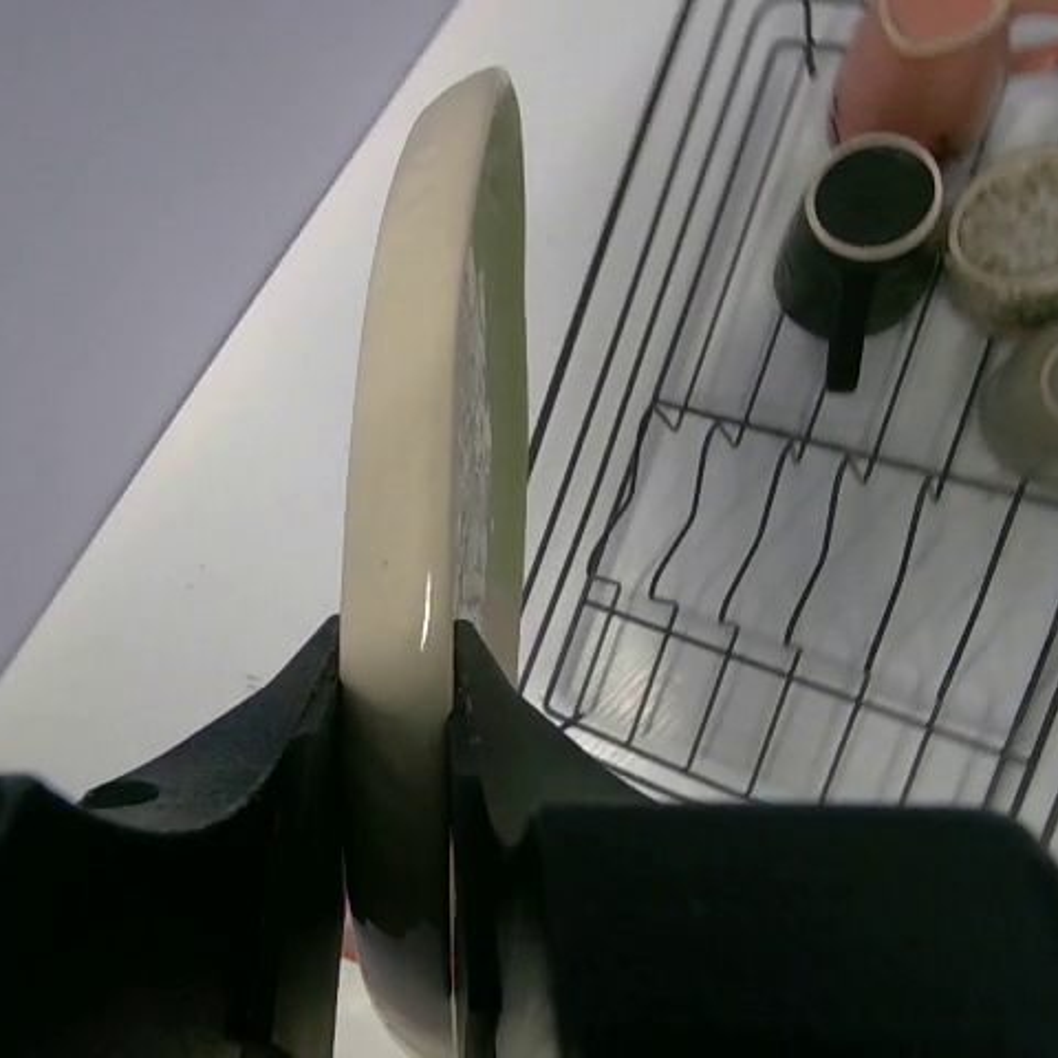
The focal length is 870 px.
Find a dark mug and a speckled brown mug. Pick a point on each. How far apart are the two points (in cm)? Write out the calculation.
Dark mug: pixel (860, 254), depth ≈ 33.6 cm
Speckled brown mug: pixel (1045, 230), depth ≈ 34.5 cm
Difference across the image ≈ 8.1 cm
Depth difference = 34.5 - 33.6 = 0.9 cm
Distance = √(difference across the image² + depth difference²) = √(8.1² + 0.9²) = 8.1 cm
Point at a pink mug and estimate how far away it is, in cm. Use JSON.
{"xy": [929, 65], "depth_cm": 33.1}
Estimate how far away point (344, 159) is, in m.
0.539
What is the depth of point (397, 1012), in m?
0.110
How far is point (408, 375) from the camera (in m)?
0.106
